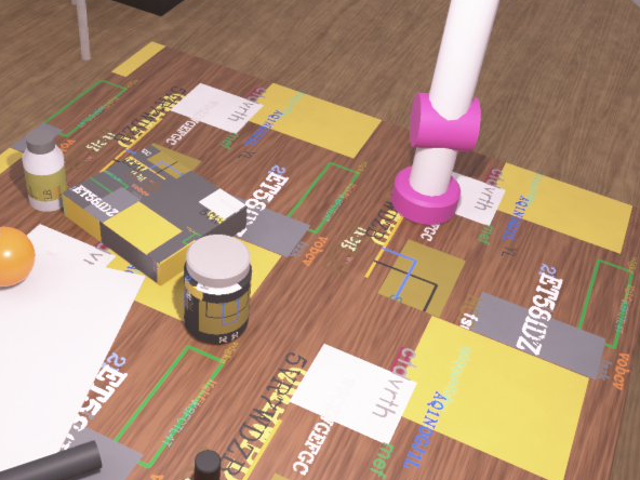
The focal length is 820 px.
Depth comparison between the box near [152, 211] and point [221, 292]: which is farther?
Answer:
box near [152, 211]
Please report the distance between the lens and point [150, 235]. I need it in cm. Digits only.
Answer:
88.3
Tell me the distance from the viewpoint to the cylinder near [207, 471]. I need it in cm. Digits only.
Answer:
68.1
What's the camera's distance to point [20, 35]? I need it in cm. Digits only.
Answer:
273.5
